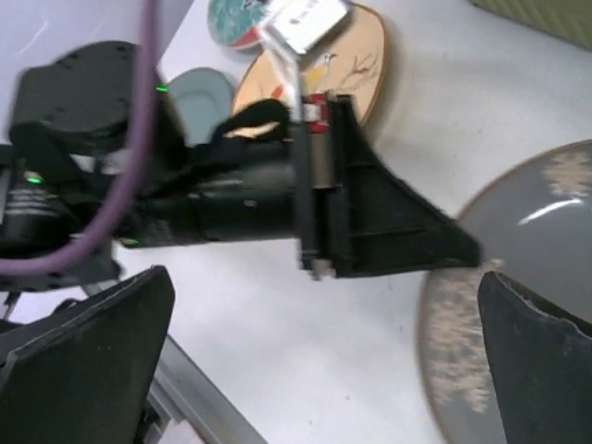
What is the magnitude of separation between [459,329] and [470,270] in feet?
0.12

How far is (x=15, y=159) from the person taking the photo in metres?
0.28

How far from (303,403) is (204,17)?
22.30 inches

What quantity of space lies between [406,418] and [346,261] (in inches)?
5.44

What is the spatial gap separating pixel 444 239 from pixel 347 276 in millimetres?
59

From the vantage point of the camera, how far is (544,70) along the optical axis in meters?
0.37

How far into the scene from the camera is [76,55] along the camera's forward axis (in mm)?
255

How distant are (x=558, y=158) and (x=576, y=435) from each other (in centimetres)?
23.4

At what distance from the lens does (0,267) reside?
0.906 feet

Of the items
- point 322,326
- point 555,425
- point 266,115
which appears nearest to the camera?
point 555,425

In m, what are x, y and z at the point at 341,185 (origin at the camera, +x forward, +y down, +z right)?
(0.279, -0.019, 0.024)

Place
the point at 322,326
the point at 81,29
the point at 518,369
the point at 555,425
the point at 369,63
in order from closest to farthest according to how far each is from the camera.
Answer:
the point at 555,425 < the point at 518,369 < the point at 322,326 < the point at 369,63 < the point at 81,29

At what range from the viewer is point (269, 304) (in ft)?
1.57

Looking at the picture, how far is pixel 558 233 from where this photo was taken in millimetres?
290

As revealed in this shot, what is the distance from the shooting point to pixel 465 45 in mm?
432

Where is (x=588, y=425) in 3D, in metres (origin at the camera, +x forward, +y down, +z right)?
(0.079, 0.032, 0.045)

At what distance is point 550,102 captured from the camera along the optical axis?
0.36 meters

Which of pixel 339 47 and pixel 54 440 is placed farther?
pixel 339 47

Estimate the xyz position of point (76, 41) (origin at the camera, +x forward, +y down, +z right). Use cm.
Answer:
(77.6, -25.2, -30.5)

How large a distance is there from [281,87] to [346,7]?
0.981 ft

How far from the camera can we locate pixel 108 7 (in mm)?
786

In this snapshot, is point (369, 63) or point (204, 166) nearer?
point (204, 166)

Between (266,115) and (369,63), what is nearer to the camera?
(266,115)
